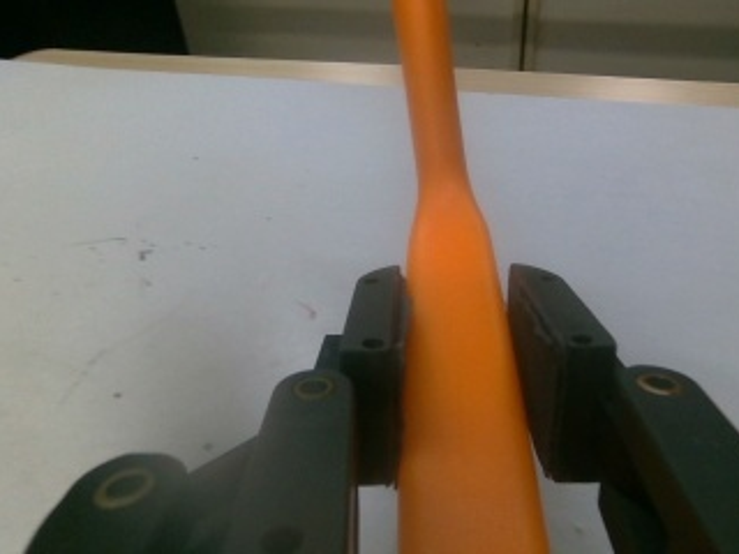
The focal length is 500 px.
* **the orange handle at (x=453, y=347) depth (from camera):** 8.8 centimeters
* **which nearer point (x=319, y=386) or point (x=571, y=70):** point (x=319, y=386)
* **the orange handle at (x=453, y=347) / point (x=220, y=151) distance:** 28.6 centimeters
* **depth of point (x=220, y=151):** 33.5 centimeters
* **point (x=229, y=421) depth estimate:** 17.5 centimeters
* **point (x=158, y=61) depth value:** 56.1 centimeters
